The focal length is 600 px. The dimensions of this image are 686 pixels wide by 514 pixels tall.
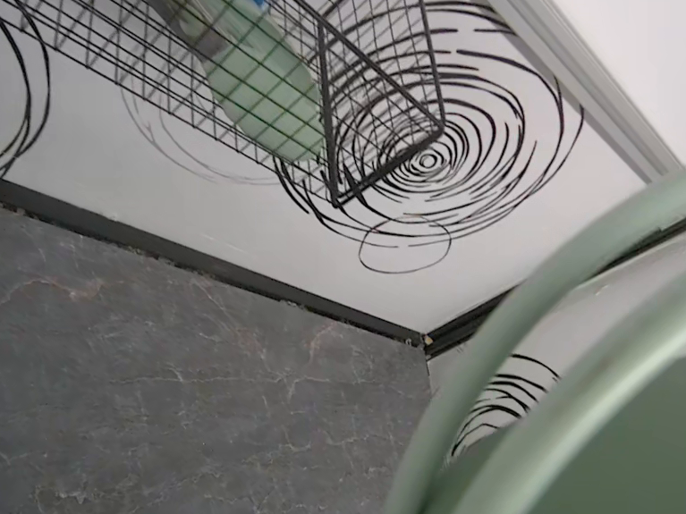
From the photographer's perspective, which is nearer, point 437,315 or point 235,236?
point 235,236

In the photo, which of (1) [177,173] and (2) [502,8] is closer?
(2) [502,8]

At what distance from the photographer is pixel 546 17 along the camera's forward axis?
0.457 meters

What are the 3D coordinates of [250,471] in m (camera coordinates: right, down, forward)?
(-0.089, 0.201, 0.597)

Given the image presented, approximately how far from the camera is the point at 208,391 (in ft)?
1.990

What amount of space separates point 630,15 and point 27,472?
591mm

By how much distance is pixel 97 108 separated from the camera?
0.545m

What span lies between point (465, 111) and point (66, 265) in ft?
1.291

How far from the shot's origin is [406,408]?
2.658 ft

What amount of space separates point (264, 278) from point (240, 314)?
0.082 m

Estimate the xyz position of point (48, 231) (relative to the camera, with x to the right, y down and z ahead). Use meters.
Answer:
(-0.262, -0.020, 0.567)

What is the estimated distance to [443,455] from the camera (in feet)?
0.274

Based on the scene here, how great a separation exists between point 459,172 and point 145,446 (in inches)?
15.91

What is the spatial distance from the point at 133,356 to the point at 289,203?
218mm

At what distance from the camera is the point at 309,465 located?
2.136 feet

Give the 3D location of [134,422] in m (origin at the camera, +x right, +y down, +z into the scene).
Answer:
(-0.181, 0.138, 0.541)

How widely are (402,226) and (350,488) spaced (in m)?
0.293

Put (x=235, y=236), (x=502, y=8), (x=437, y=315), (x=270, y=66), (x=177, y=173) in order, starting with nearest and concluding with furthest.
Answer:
(x=270, y=66) < (x=502, y=8) < (x=177, y=173) < (x=235, y=236) < (x=437, y=315)

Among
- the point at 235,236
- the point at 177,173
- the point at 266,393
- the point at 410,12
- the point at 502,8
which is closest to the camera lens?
the point at 502,8

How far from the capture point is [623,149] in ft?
1.968

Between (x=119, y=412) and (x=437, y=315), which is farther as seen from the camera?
(x=437, y=315)

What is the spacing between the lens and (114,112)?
54.9 centimetres

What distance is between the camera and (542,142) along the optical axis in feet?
2.054
